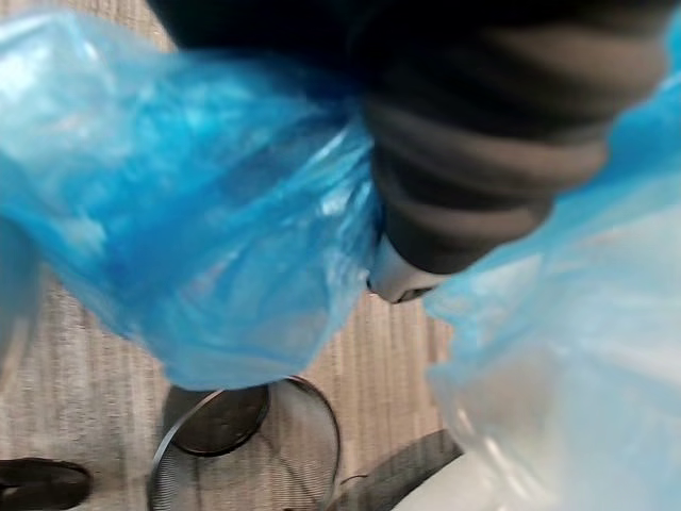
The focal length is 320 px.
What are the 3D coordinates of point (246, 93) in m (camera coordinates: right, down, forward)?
(-0.021, -0.035, 0.067)

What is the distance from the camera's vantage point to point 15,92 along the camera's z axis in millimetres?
81

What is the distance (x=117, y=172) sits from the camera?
78 mm

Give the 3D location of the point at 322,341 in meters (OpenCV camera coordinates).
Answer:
(-0.009, 0.026, 0.109)

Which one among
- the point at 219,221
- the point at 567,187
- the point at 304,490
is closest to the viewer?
the point at 567,187

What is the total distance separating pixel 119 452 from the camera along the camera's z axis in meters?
0.50

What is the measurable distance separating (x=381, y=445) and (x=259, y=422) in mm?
333

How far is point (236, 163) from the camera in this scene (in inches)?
2.91

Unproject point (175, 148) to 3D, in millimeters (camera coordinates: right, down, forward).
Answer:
(-40, -27, 75)

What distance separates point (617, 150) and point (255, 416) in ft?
2.19

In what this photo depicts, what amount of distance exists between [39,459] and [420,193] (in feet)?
2.18

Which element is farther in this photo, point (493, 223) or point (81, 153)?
point (81, 153)

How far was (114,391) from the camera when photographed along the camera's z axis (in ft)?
1.64

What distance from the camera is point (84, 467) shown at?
47.8cm

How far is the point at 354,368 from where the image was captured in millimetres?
750

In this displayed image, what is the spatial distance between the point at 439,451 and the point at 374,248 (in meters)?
0.99

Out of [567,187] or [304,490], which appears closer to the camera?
[567,187]

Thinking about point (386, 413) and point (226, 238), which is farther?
point (386, 413)

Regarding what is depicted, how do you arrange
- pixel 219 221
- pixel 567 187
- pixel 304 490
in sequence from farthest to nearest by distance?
pixel 304 490 → pixel 219 221 → pixel 567 187

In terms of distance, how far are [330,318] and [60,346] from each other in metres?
0.56

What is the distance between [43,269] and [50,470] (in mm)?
551

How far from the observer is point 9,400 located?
433 mm

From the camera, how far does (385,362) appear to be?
802mm
